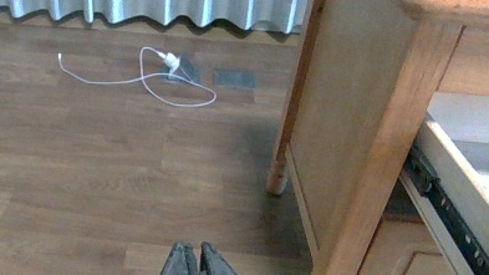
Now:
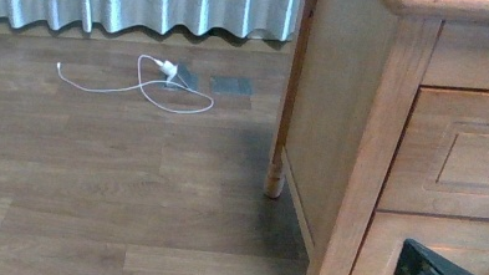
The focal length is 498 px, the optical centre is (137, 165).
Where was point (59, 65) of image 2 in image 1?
[60, 56]
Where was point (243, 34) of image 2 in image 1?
[247, 26]
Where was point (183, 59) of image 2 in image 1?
[186, 50]
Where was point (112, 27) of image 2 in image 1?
[114, 18]
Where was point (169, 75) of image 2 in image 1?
[172, 67]
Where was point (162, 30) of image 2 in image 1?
[165, 21]
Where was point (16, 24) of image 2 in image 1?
[17, 13]
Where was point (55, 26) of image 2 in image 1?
[56, 16]
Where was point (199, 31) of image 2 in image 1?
[203, 23]
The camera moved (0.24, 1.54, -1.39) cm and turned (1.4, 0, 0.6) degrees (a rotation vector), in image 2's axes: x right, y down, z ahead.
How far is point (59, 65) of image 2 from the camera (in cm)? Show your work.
In image 1: (60, 56)
Lens distortion: small
Corrected for the turn = (60, 56) rotated by (-1.4, 0, -0.6) degrees = (59, 69)
Disparity in y = 69 - 65 = 4 px, too small to triangulate
Estimated depth ≈ 148.1 cm
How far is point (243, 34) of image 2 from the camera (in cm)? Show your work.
In image 1: (247, 26)
Lens distortion: small
Corrected for the turn = (247, 26) rotated by (-1.4, 0, -0.6) degrees = (245, 38)
Disparity in y = 38 - 34 = 4 px, too small to triangulate
Estimated depth ≈ 163.0 cm
